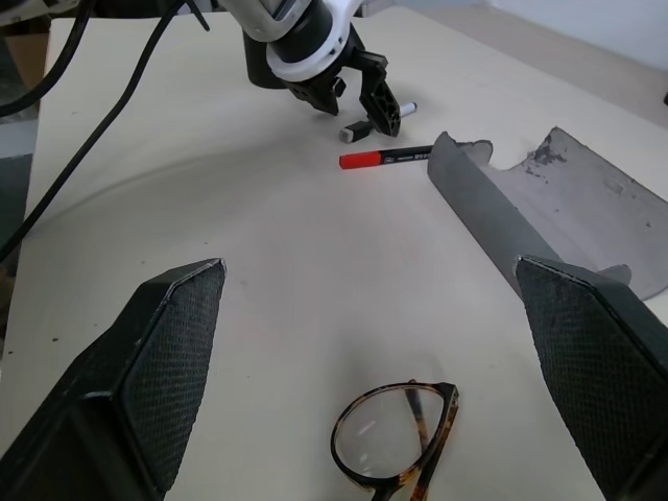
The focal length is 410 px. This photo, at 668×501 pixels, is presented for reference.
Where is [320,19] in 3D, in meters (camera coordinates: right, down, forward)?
(-0.005, -0.159, 0.281)

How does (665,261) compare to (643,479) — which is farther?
(665,261)

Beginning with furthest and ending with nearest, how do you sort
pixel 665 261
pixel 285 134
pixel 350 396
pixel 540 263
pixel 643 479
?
pixel 285 134 > pixel 665 261 > pixel 350 396 > pixel 540 263 > pixel 643 479

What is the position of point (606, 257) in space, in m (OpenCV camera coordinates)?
(0.176, 0.005, 0.257)

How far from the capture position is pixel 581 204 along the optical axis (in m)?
0.30

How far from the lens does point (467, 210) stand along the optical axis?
27.8cm

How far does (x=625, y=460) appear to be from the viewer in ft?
0.21

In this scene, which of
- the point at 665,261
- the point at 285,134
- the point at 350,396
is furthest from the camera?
the point at 285,134

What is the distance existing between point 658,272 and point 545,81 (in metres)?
0.33

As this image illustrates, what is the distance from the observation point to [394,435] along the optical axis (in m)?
0.17

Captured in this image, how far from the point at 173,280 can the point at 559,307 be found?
76 millimetres

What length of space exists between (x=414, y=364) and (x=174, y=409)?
0.14 metres

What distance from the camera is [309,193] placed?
0.30 m

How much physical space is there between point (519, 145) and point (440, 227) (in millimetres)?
149

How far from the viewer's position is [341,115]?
1.295 ft

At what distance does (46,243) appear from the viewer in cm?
25.0

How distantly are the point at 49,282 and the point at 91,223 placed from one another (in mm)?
51

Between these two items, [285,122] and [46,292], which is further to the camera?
[285,122]

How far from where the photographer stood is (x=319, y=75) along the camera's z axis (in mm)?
304

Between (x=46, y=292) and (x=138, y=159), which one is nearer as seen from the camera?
(x=46, y=292)

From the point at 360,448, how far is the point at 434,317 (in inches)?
3.19

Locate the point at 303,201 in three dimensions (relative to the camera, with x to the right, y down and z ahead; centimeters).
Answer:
(-1.8, -3.4, 29.1)

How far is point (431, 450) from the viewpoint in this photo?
16.4 cm
